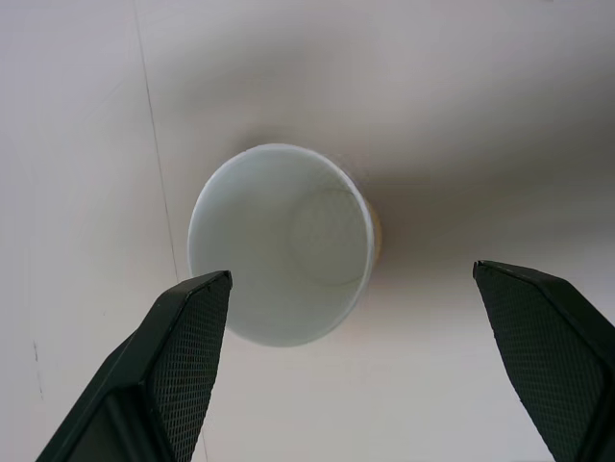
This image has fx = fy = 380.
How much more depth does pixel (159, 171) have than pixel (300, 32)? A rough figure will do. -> Just about 47 millimetres.
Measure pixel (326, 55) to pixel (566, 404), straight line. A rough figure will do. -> 202 millimetres or so.
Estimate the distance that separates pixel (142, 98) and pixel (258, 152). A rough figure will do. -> The distance is about 172 millimetres.
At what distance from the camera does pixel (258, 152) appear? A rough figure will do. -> I'd say 144 millimetres.
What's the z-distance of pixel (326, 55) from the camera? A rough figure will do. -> It's 216 millimetres away.
